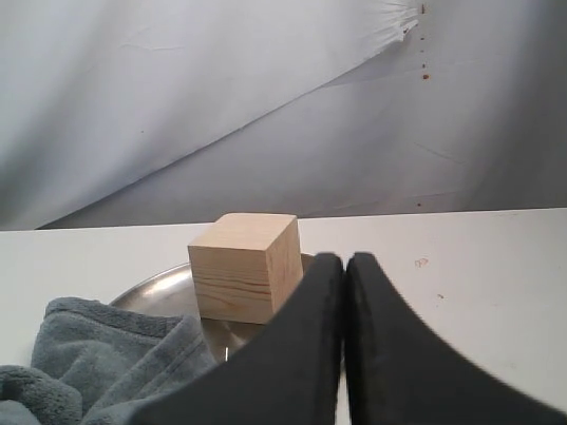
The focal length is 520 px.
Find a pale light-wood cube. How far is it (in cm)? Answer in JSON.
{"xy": [245, 261], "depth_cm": 48.2}
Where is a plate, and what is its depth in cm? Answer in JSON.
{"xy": [165, 293], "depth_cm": 56.2}
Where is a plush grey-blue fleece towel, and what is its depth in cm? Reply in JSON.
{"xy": [104, 359], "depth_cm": 42.4}
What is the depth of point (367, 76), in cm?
90.7
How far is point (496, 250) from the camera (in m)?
0.612
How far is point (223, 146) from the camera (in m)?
0.975
